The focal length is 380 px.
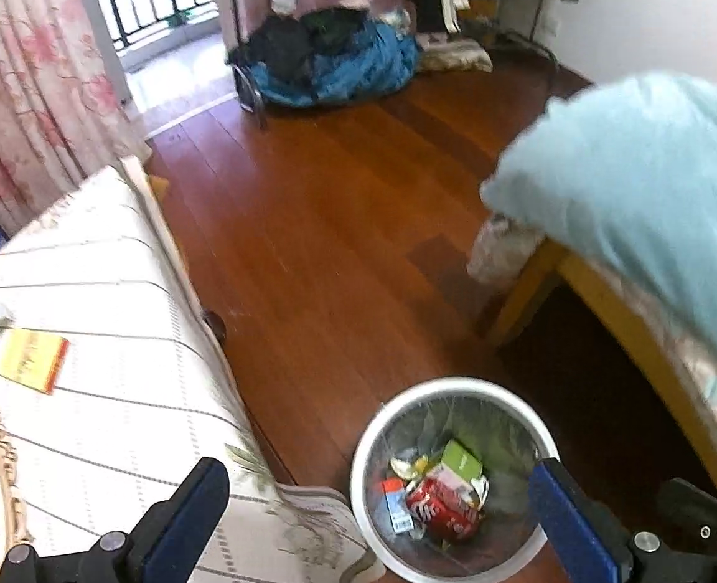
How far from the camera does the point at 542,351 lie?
744 millimetres

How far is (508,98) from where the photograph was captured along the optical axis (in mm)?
1353

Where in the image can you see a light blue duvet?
(703, 227)

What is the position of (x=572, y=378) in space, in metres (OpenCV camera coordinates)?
(0.455, 0.172, 0.707)

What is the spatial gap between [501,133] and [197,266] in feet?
3.454

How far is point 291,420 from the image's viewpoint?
0.684m

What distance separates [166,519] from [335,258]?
2.722 ft

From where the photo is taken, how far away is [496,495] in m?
0.481

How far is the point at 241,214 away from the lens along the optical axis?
0.984 m

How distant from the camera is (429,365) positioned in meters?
0.738

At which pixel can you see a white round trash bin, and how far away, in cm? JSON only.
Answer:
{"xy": [373, 526], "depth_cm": 35.7}

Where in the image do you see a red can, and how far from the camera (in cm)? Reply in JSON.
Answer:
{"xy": [444, 503], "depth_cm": 46.7}

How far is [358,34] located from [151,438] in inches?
51.00

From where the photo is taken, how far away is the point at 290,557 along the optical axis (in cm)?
20.5

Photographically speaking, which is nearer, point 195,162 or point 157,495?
point 157,495

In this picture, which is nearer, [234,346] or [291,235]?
[234,346]

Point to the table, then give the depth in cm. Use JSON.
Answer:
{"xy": [81, 314], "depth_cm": 31.3}

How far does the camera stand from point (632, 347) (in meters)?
0.402

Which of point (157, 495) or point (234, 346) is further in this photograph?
point (234, 346)

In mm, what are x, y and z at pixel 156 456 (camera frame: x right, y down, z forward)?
(-155, 118, 239)

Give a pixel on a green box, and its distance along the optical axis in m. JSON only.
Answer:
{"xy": [460, 459], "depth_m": 0.521}

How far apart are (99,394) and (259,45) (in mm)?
1274
